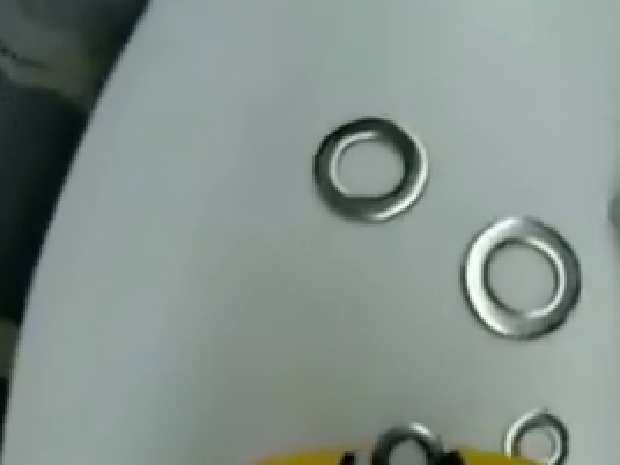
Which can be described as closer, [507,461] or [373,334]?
[507,461]

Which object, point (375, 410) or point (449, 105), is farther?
point (449, 105)

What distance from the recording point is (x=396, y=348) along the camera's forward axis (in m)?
0.131

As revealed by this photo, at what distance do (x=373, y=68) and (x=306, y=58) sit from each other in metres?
0.025

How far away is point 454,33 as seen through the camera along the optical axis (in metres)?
0.168

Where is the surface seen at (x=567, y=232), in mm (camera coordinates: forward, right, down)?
(134, 78, 0)

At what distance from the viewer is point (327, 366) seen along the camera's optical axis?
5.19 inches

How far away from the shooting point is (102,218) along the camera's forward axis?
162mm

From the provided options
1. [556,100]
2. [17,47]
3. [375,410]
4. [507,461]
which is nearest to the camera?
[507,461]

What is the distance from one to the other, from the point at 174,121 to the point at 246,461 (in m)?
0.117

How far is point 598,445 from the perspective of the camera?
0.361 ft

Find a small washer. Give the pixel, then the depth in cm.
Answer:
(410, 459), 11.9 cm

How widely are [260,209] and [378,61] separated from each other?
0.225 ft

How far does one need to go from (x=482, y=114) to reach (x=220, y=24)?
0.364 ft

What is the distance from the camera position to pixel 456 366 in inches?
4.96

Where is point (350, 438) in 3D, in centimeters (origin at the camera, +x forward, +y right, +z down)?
(12.4, 1.0, 5.5)

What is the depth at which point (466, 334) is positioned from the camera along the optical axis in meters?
0.129

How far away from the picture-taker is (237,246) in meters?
0.150
